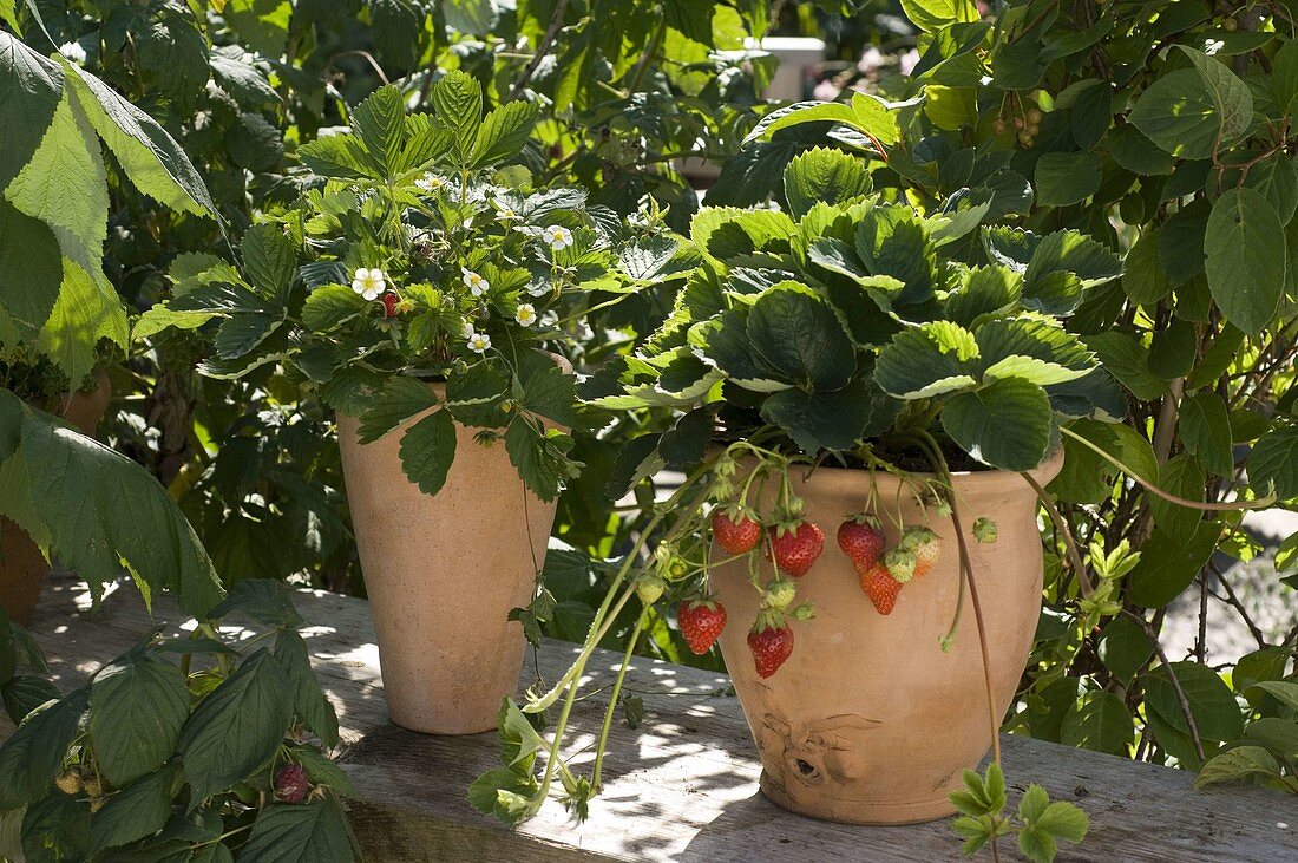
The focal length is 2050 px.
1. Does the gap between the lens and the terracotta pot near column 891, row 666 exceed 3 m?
no
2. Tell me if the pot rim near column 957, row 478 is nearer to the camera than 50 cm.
no
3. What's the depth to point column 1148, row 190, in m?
1.479
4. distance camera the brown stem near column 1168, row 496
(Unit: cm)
121.9
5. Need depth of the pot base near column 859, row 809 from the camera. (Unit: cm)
123.1
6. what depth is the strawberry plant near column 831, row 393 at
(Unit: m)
1.130
